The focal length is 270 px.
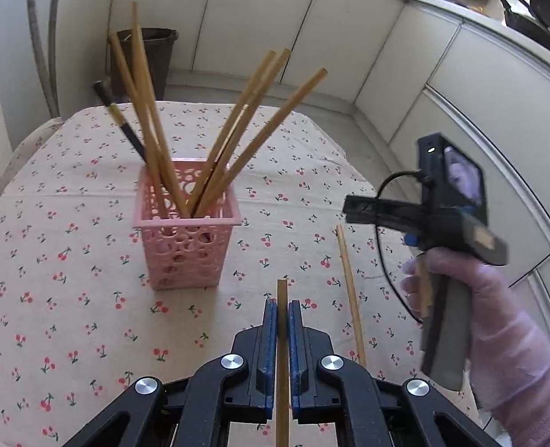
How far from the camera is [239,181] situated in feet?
1.210

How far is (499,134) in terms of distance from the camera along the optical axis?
1.824 ft

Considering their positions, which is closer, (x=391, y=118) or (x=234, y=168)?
(x=234, y=168)

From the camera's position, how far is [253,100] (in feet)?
0.695

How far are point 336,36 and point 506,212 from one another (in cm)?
97.0

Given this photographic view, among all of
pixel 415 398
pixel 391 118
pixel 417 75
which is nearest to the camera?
pixel 415 398

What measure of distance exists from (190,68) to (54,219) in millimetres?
1015

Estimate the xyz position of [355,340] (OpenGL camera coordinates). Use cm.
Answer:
(8.5, -12.3, -26.2)

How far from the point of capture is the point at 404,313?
0.304 m

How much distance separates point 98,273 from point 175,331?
100 millimetres

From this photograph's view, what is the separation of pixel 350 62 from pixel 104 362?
1.358 metres

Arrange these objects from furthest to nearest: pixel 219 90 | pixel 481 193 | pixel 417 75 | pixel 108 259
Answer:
pixel 219 90, pixel 417 75, pixel 108 259, pixel 481 193

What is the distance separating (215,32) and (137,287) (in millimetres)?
1078

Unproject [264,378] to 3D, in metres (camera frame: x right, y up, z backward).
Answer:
(-0.003, -0.045, -0.071)

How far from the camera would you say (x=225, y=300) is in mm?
256

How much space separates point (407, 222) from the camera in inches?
7.92

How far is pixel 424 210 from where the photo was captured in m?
0.192

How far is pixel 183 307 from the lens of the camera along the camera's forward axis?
0.781 feet

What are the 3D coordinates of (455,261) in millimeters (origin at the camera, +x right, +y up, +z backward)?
(126, -25, -160)

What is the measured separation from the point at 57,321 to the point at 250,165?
12.45 inches

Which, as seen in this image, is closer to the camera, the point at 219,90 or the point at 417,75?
the point at 417,75

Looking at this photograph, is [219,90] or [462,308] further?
[219,90]

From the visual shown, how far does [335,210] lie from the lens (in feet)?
1.280
